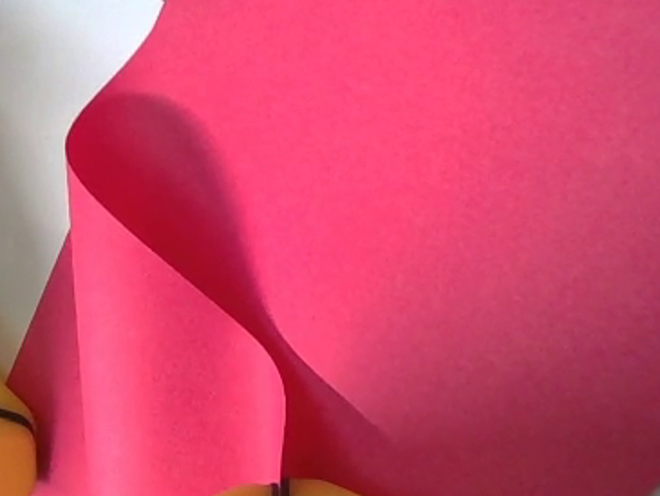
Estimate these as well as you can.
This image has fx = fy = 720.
3D distance between the point at (621, 24) and the point at (51, 466)	12.2 centimeters
depth reading for the point at (51, 466)	13.5 centimeters
the point at (621, 24) depth (from camera)	7.2 centimeters
camera-to-point at (650, 424) distance	7.1 centimeters
the point at (141, 323) distance from viewpoint	11.2 centimeters
camera-to-point at (248, 85) distance	10.1 centimeters
